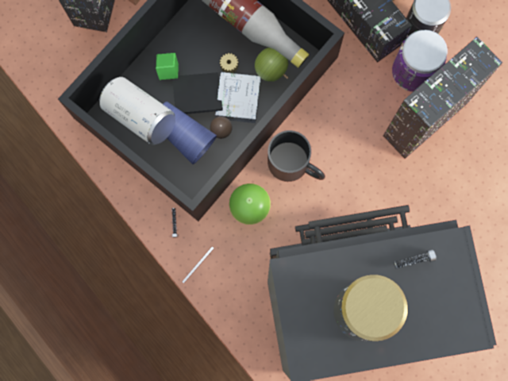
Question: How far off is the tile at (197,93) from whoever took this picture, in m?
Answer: 1.44 meters.

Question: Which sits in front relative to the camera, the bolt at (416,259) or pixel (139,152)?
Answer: The bolt at (416,259).

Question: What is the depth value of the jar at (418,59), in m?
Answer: 1.36 meters.

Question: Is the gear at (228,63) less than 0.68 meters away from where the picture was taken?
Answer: No.

